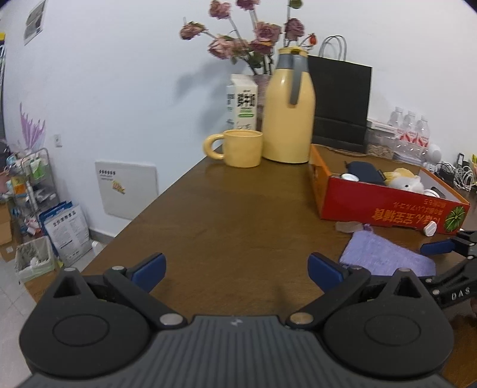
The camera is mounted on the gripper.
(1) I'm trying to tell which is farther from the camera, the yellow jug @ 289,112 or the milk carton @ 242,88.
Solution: milk carton
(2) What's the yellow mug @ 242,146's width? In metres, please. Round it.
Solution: 0.14
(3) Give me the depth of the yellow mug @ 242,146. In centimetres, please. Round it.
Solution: 50
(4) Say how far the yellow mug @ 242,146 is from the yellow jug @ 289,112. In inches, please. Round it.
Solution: 6
